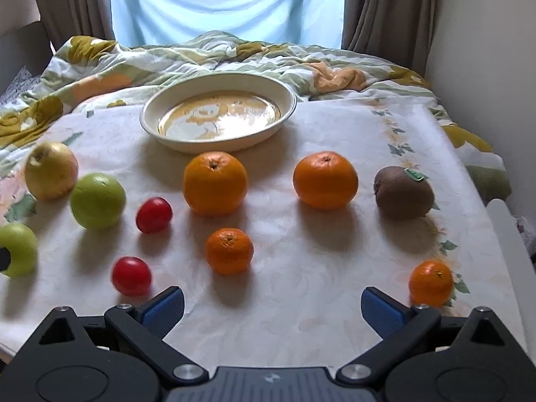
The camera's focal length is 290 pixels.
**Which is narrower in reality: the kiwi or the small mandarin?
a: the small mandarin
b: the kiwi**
a: the small mandarin

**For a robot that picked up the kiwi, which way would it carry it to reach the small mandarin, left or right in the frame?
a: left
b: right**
a: left

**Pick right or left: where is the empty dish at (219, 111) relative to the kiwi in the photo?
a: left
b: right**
a: left

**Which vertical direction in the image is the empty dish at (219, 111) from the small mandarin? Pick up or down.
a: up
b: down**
a: up

